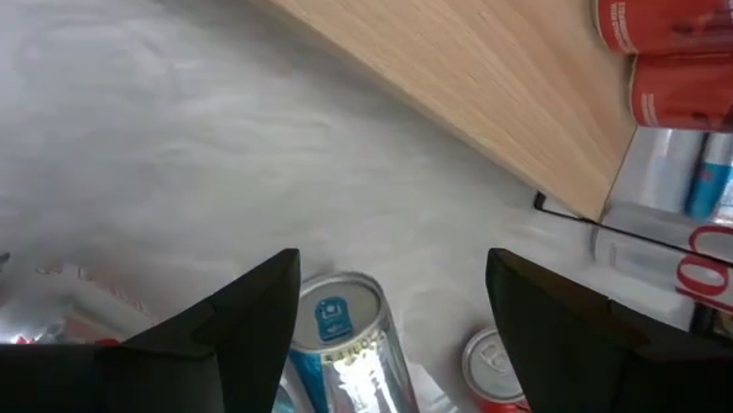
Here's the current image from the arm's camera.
L/R of the blue-and-silver can @ (x=340, y=340) w.r.t. gripper ... Left.
camera depth of the blue-and-silver can @ (x=340, y=340) ... 17.1 cm.
Cam-frame end effector up/down to face the blue-and-silver can @ (x=340, y=340) ... Down.
